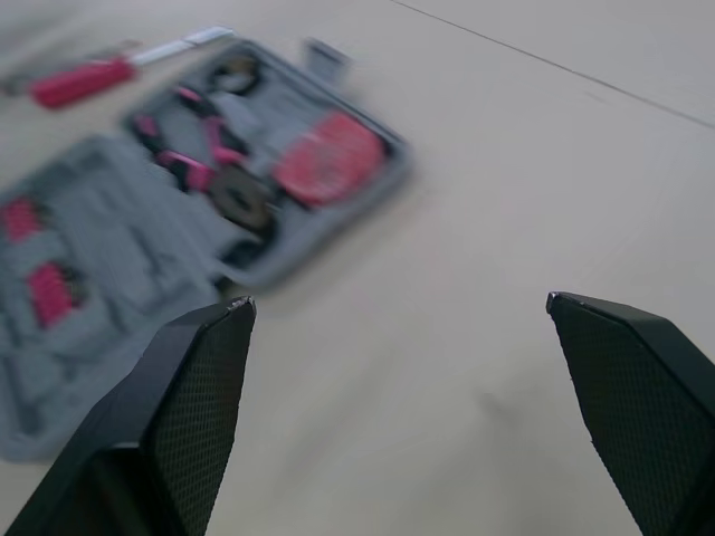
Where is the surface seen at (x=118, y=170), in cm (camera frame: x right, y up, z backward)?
(-15.8, 6.8, -28.7)

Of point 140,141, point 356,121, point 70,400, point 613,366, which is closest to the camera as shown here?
point 613,366

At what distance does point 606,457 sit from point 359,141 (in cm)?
19.3

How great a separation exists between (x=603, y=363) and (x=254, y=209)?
190 mm

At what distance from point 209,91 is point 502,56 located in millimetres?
207

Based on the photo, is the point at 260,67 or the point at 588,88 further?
the point at 260,67

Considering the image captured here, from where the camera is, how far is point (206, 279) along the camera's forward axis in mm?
224

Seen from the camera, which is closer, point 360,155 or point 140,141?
point 360,155

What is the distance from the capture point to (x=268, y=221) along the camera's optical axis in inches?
9.07

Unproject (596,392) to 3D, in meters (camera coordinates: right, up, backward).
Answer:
(0.046, -0.023, -0.083)

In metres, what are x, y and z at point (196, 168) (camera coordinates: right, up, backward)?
(-0.097, 0.063, -0.263)

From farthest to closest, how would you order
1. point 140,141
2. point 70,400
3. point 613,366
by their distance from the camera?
point 140,141
point 70,400
point 613,366

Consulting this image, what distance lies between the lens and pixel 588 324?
8.6cm

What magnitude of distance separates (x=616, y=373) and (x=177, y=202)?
0.242 m

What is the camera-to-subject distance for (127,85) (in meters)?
0.399

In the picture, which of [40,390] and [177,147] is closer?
[40,390]

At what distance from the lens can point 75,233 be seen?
0.881ft

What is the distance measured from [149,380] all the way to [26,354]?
21.7 cm

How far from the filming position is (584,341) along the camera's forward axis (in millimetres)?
88

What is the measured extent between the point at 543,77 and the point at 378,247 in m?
0.163

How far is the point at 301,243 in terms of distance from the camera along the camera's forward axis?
0.719 ft

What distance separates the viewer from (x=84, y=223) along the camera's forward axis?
27.2 centimetres

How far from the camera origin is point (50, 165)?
0.968 ft
